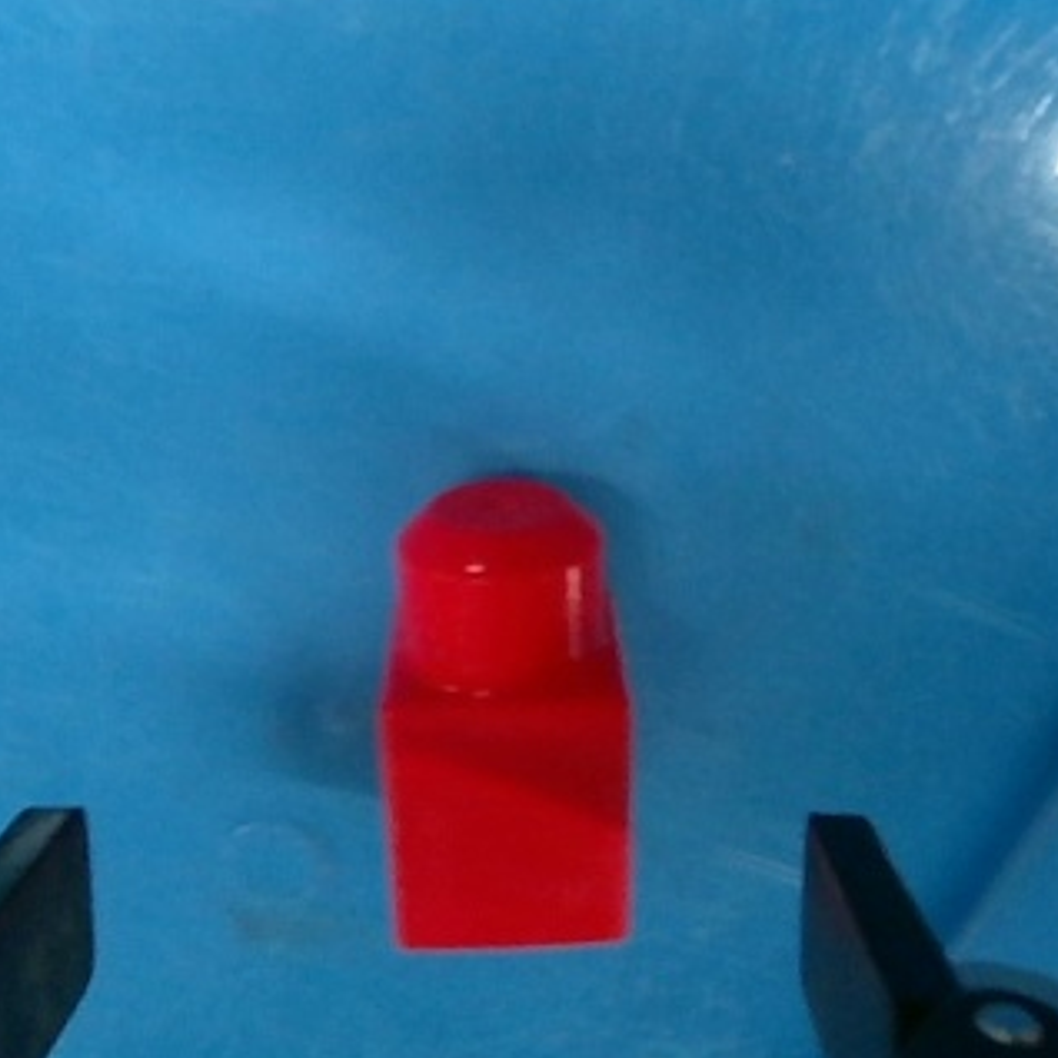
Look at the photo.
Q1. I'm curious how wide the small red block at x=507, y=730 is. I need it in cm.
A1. About 3.0 centimetres.

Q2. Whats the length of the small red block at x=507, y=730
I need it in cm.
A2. Somewhere around 6.0 centimetres.

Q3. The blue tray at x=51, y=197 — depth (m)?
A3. Looks like 0.163 metres.

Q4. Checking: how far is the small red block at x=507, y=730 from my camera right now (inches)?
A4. I'd say 6.0 inches.

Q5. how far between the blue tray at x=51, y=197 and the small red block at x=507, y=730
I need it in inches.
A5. About 3.4 inches apart.

